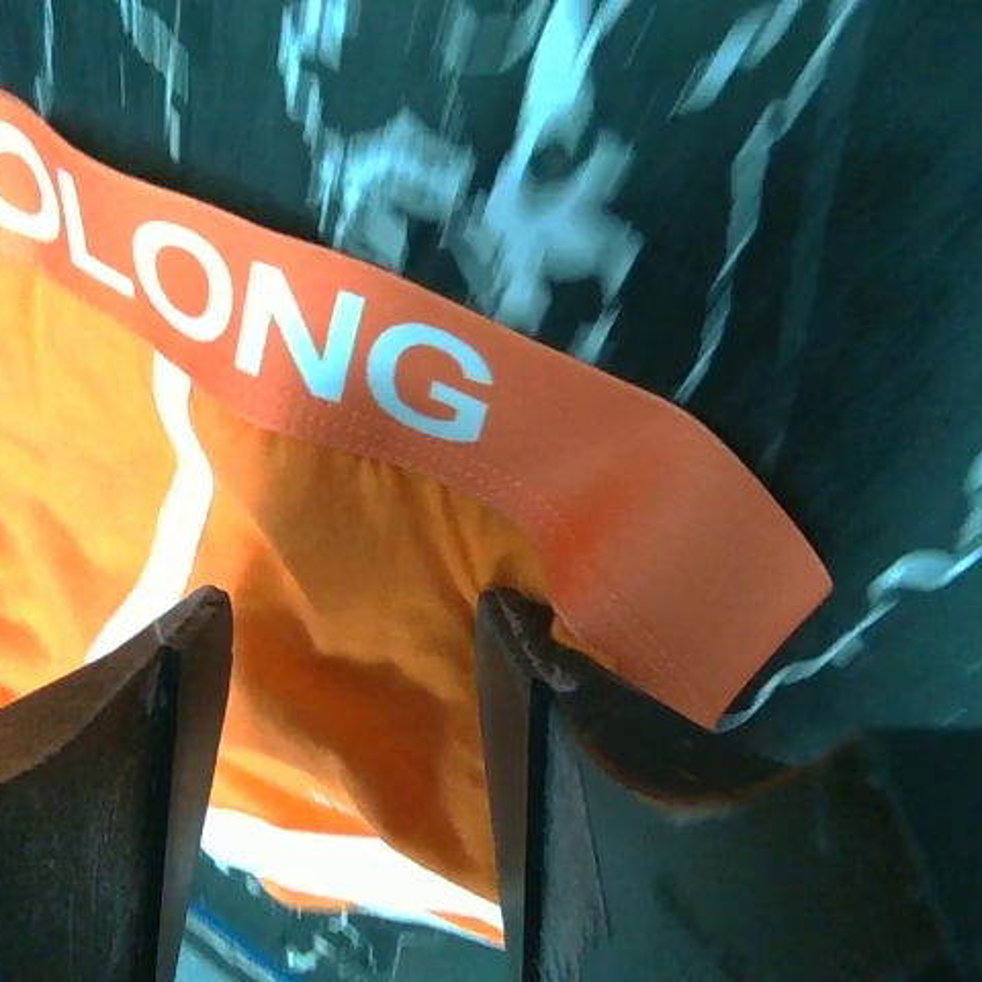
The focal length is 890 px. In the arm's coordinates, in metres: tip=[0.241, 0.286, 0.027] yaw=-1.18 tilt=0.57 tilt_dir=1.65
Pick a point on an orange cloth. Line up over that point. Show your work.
Orange cloth: at (131, 404)
Going straight down, the gripper lands at: (362, 589)
Error right in the picture ≈ -0.052 m
Error up in the picture ≈ 0.019 m
Picture right, in the arm's axes = (cos(yaw), sin(yaw)) = (cos(-1.18), sin(-1.18)) = (0.381, -0.925)
Picture up, in the arm's axes = (-sin(yaw), cos(yaw)) = (0.925, 0.381)
Move = error right × picture right + error up × picture up = -0.052 × (0.381, -0.925) + 0.019 × (0.925, 0.381) = (-0.002, 0.055) m
Goal = tip + move = (0.241, 0.286) + (-0.002, 0.055) = (0.239, 0.341) m
Length of the move = √((-0.002)² + 0.055²) = 0.055 m
Lined up to begin with (within 0.02 m)? 0.055 ≥ 0.02, so no
